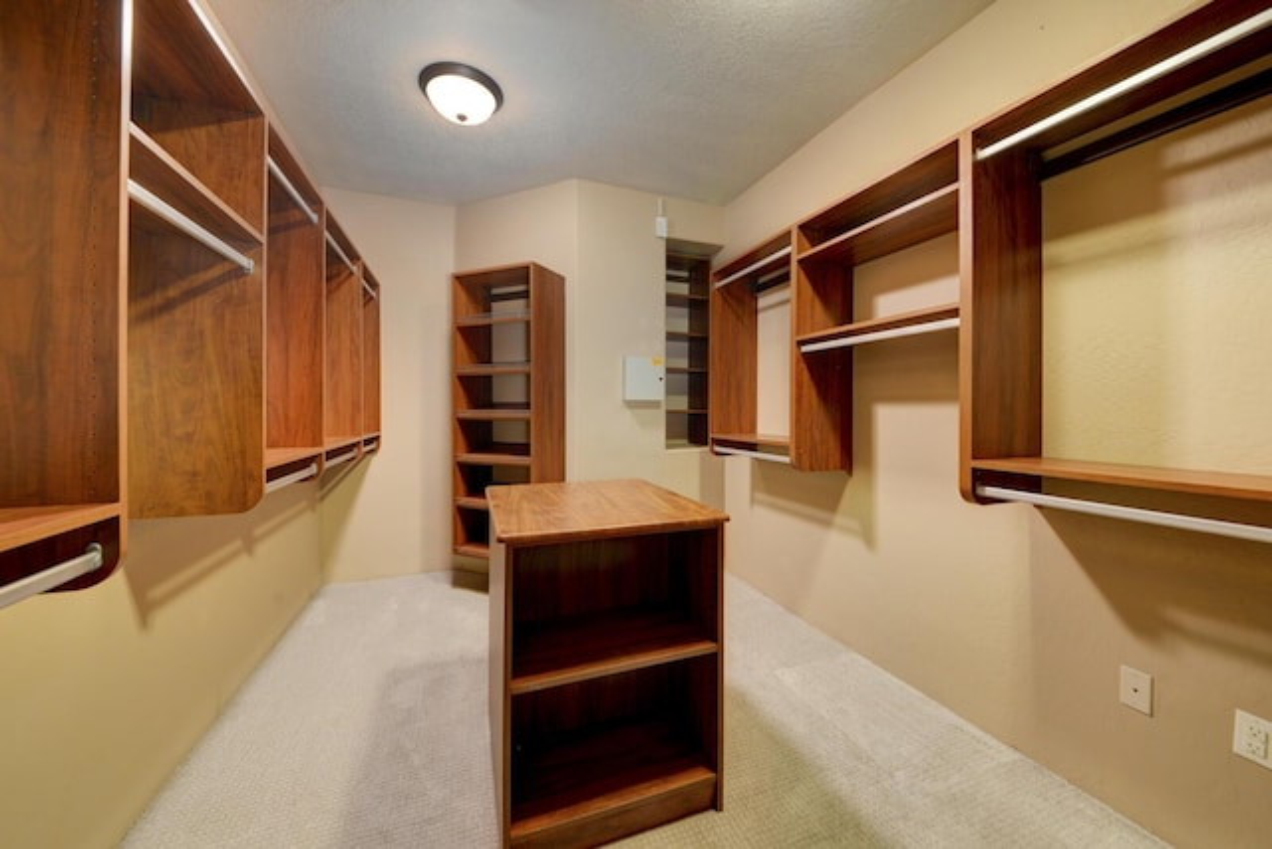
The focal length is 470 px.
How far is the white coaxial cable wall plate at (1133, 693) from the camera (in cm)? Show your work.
Edges: (1120, 666), (1150, 715)
Real span ≈ 16.2 cm
Span in the image = √((1150 - 1120)² + (715 - 666)²) = 57 px
Distance = focal length · real span / span in the image = 470 · 16.2 / 57 = 133.6 cm
